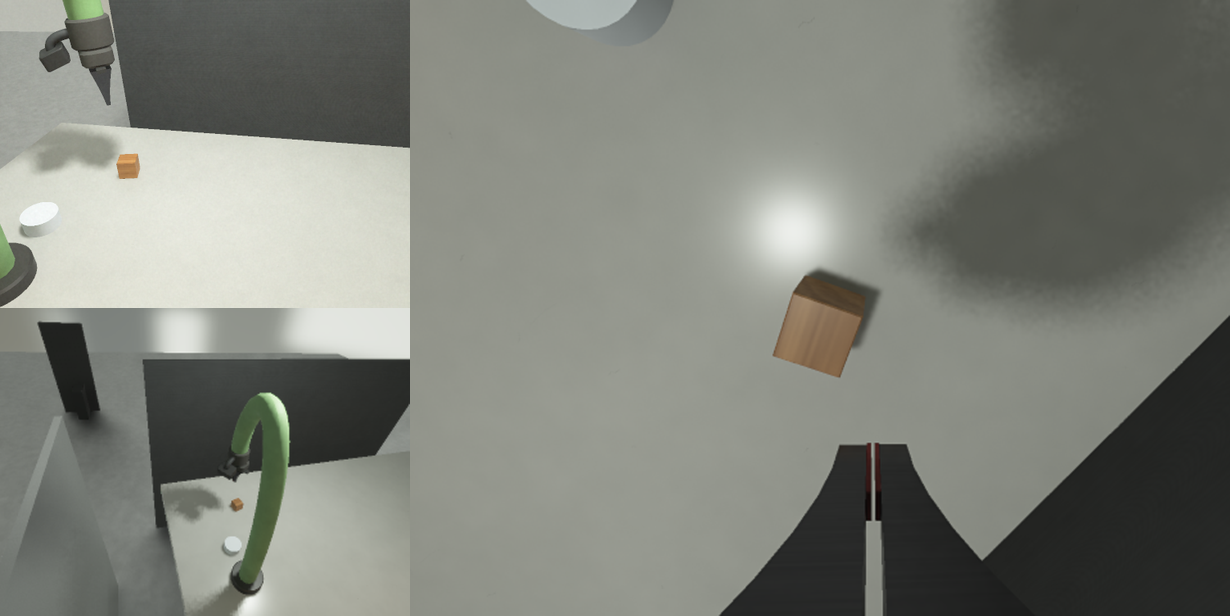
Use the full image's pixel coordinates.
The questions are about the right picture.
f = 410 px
the block less than 230 mm from the end effector fingertips Yes
